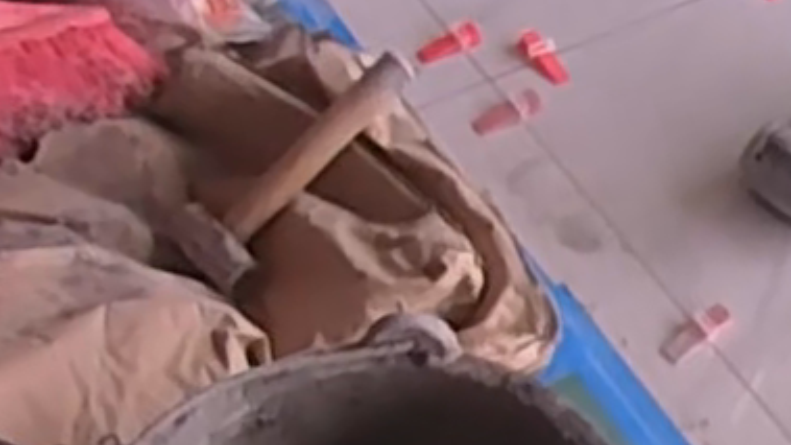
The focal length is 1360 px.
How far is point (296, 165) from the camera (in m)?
1.130
